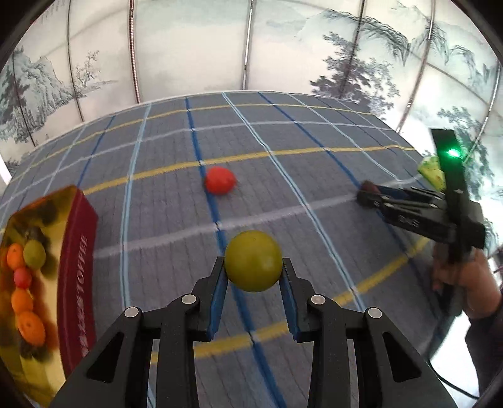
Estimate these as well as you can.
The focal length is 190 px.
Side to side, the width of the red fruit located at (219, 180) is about 3.5 cm.
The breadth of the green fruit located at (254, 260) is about 3.1 cm.
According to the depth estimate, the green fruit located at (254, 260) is 9.6 cm from the camera.
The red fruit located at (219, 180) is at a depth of 20.1 cm.
